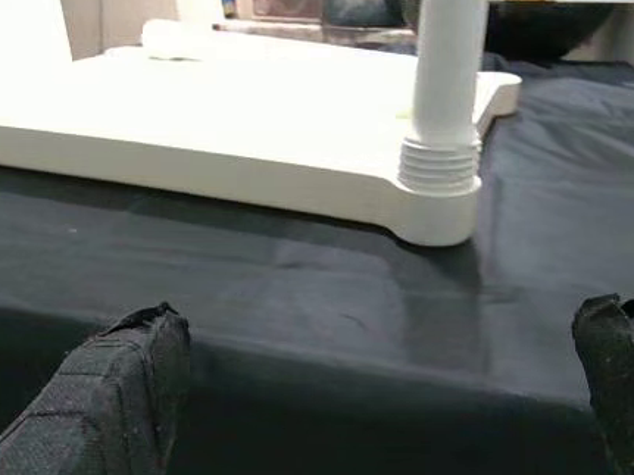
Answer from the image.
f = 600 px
The distance separating the surface at (572, 47) and the surface at (456, 44) is roughly 76.3 cm.
The Euclidean distance from the surface at (19, 197) to the surface at (141, 406) measures 41.4 cm.
In this image, the depth of the surface at (409, 388) is roughly 25.0 cm.
The depth of the surface at (456, 44) is 32.7 cm.
